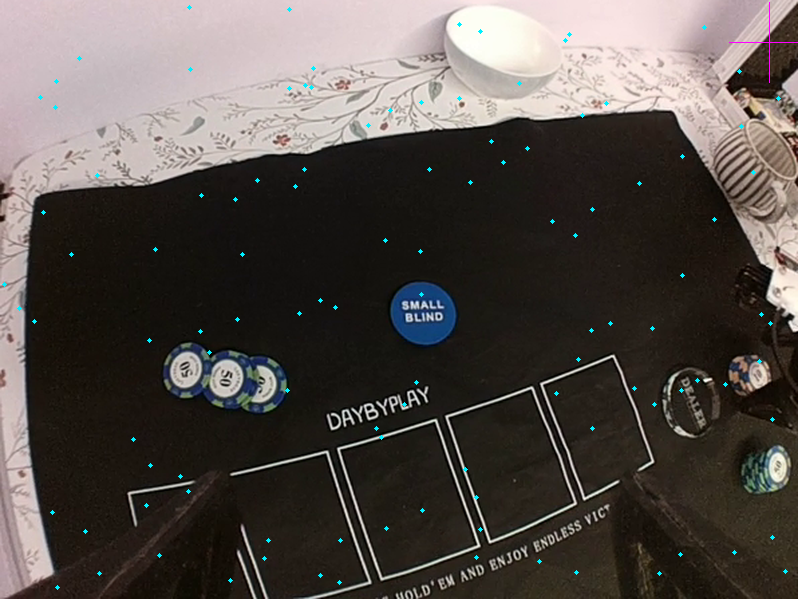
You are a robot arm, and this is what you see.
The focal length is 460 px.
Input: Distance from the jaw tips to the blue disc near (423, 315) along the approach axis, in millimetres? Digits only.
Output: 225
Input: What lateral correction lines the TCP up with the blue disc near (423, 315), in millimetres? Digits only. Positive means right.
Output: -2
